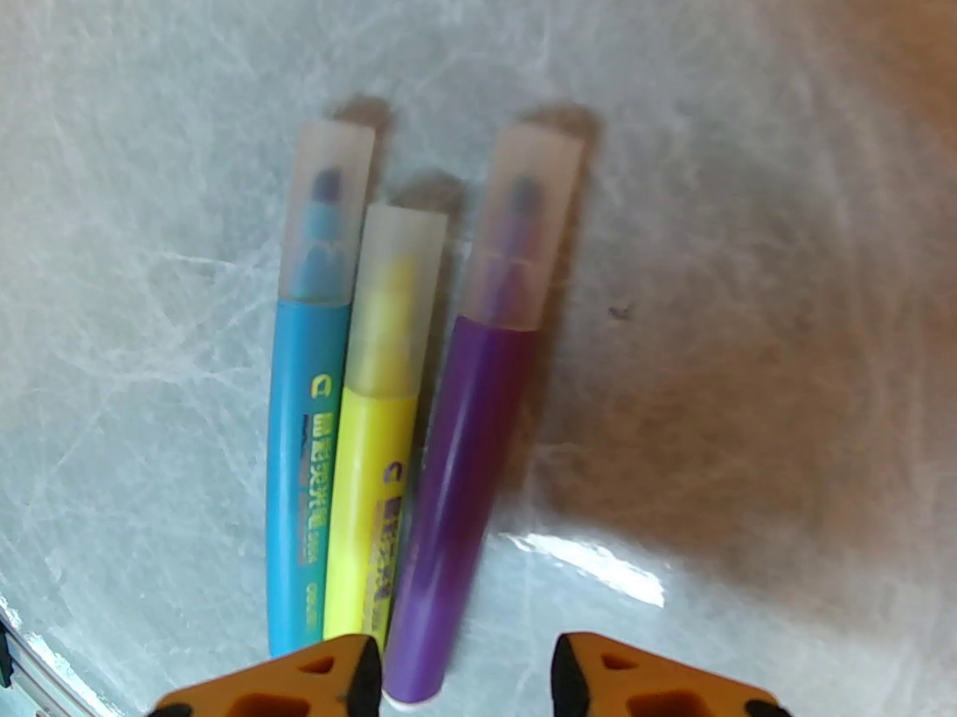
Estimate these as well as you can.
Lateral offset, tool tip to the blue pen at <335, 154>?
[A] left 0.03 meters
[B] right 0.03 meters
A

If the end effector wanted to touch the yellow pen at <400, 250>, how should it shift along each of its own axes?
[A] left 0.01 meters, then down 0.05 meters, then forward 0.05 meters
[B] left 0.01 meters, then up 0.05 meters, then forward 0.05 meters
B

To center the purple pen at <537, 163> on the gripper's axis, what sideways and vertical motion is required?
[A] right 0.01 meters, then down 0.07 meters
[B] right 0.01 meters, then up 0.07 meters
B

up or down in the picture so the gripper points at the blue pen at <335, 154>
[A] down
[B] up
B

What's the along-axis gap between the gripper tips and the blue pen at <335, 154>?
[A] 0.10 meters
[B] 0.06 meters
B

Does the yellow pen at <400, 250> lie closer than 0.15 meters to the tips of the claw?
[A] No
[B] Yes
B

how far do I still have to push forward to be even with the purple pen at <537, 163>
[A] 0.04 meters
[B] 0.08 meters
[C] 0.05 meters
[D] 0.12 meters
C

